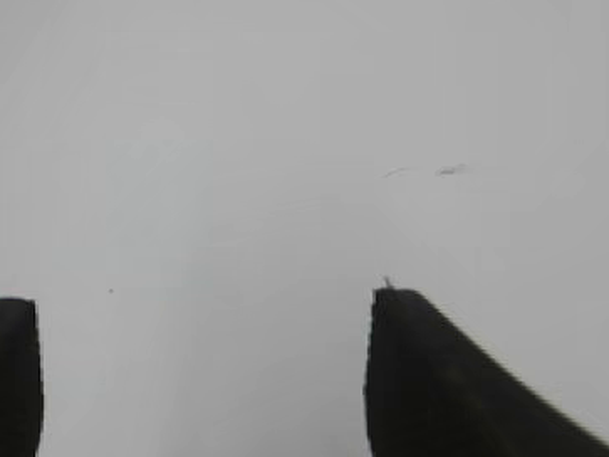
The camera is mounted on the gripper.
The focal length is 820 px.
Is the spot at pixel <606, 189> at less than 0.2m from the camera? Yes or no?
no
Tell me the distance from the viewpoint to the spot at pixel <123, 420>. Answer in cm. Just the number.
30.5
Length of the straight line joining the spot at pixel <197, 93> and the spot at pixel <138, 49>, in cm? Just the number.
4.2
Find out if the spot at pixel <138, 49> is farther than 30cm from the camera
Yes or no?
yes
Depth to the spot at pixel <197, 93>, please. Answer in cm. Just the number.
39.0
